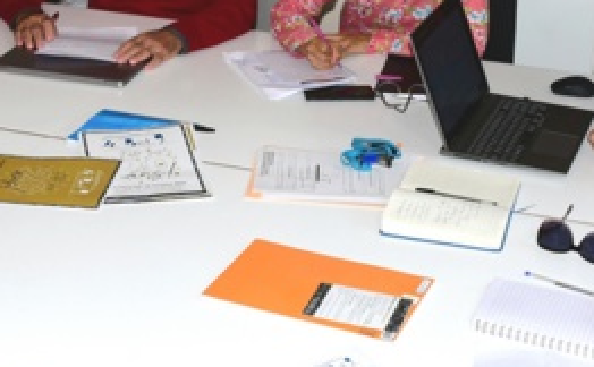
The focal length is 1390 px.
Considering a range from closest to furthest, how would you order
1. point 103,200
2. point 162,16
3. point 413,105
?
point 103,200
point 413,105
point 162,16

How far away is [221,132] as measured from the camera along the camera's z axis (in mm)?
2604

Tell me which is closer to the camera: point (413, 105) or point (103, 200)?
point (103, 200)

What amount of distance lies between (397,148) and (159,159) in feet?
1.42

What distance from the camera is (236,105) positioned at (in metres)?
2.75

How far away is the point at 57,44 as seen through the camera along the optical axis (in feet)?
9.89

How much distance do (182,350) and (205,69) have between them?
1163mm

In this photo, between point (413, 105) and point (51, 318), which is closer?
point (51, 318)

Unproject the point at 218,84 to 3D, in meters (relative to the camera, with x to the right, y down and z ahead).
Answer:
(-0.16, -0.20, 2.86)

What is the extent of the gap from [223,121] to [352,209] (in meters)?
0.45

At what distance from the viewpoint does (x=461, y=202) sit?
2304 mm

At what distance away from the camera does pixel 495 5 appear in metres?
3.35

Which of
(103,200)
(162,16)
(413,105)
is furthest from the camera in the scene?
(162,16)

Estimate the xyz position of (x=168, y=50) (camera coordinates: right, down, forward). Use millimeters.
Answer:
(-274, -284, 2953)

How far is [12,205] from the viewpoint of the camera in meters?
2.27

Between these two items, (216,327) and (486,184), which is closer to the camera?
(216,327)

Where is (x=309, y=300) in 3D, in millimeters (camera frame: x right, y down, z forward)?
(17, 168, 2009)

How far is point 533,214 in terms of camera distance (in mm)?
2326

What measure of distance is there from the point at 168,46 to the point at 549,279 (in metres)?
1.16

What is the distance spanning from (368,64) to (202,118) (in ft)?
1.53

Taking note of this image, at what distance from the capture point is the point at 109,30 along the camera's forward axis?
3123mm

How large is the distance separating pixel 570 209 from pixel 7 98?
1.13 m

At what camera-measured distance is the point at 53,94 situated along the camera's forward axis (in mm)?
2781
